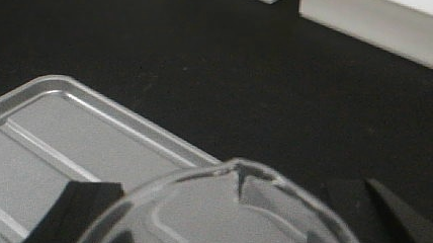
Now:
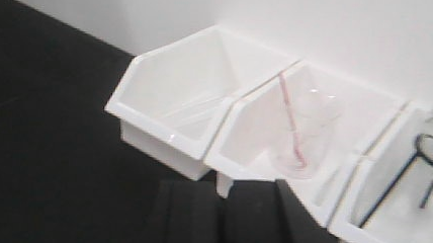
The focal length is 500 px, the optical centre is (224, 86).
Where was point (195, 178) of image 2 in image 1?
[270, 0]
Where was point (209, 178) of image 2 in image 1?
[289, 1]
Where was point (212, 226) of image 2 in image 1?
on the gripper
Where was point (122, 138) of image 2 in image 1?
out of view
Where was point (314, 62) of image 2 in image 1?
out of view
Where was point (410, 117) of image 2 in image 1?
out of view
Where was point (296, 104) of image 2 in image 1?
out of view
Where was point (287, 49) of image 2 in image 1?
out of view
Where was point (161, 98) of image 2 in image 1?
out of view
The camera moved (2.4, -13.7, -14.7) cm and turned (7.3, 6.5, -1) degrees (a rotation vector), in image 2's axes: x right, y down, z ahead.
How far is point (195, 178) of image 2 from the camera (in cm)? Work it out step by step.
Same point in image 1: (270, 0)
Lens distortion: small
Without the rotation = (270, 0) rotated by (-7.3, -6.5, 1) degrees = (214, 65)
Shift in y = 65 - 178 = -113 px
Pixels from centre = 65 - 86 = -21 px
Depth = (focal length * move down - pixels from centre * move ahead) / shift = (500 * (-13.7) - (-21) * (-14.7)) / (-113) = (-6850 - 308.7) / (-113) = -7158.7 / (-113) = 63.4 cm
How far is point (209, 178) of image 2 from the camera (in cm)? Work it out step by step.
Same point in image 1: (289, 1)
Lens distortion: small
Without the rotation = (289, 1) rotated by (-7.3, -6.5, 1) degrees = (232, 67)
Shift in y = 67 - 178 = -111 px
Pixels from centre = 67 - 86 = -19 px
Depth = (focal length * move down - pixels from centre * move ahead) / shift = (500 * (-13.7) - (-19) * (-14.7)) / (-111) = (-6850 - 279.3) / (-111) = -7129.3 / (-111) = 64.2 cm
